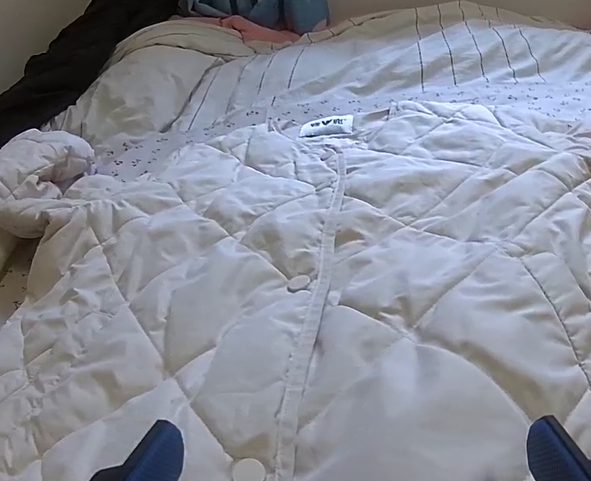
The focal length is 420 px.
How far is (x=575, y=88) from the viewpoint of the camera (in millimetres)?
529

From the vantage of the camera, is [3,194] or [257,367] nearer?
[257,367]

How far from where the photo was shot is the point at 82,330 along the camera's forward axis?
26.3 centimetres

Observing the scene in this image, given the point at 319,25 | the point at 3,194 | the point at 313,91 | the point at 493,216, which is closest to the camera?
the point at 493,216

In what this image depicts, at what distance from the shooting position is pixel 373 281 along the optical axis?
0.241 m

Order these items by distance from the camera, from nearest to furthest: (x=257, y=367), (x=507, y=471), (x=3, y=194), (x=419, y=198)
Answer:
(x=507, y=471)
(x=257, y=367)
(x=419, y=198)
(x=3, y=194)

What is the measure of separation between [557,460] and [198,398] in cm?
16.1

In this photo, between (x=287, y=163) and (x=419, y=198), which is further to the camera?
(x=287, y=163)

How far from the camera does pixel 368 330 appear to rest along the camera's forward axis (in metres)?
0.206

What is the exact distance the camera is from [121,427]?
18.3cm

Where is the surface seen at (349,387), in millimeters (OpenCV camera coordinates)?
(24, 65, 179)

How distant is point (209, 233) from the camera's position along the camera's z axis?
32.7 cm

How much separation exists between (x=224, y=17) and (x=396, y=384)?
1.012 meters

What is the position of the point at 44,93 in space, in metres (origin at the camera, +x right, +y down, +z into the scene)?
(-0.495, -0.303, 0.687)

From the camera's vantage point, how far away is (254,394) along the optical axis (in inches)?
7.30

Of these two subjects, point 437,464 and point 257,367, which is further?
point 257,367

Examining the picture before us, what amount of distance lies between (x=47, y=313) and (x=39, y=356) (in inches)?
1.78

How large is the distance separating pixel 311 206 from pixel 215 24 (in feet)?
2.546

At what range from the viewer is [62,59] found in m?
0.733

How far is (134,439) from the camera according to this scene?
0.562 feet

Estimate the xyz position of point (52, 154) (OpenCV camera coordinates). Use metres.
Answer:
(-0.310, -0.118, 0.468)

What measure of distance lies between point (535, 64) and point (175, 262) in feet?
2.221

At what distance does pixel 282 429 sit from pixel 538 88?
2.091 ft
